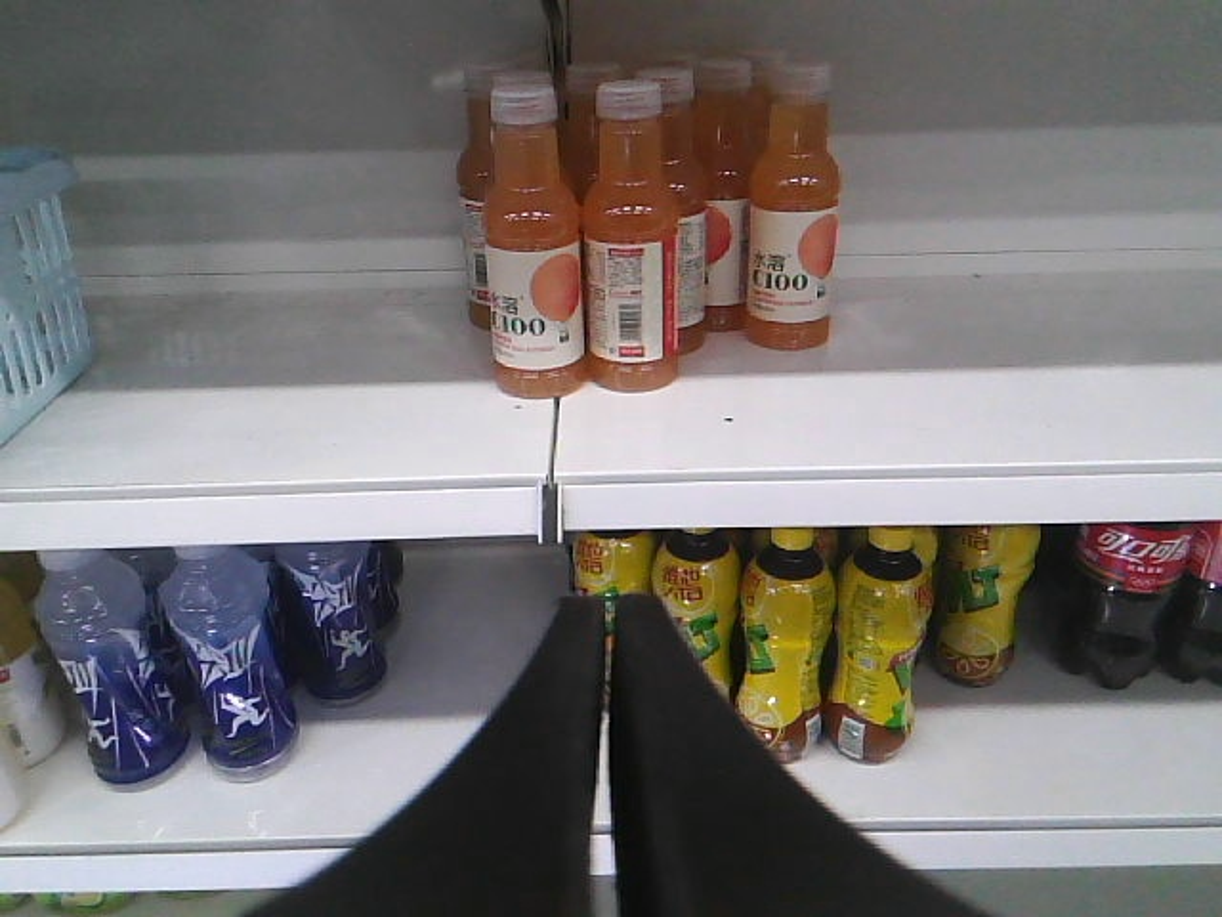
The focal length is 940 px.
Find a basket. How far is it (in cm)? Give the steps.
Pixel: (29, 289)
Edges: (46, 149), (46, 405)
Span in pixels = 405 - 149 = 256 px
Physical span ≈ 17.2 cm
Distance = focal length * physical span / span in pixels = 940 * 17.2 / 256 = 63.2 cm
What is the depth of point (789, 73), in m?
0.637
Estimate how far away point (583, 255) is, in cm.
62.6
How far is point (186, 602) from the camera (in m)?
0.666
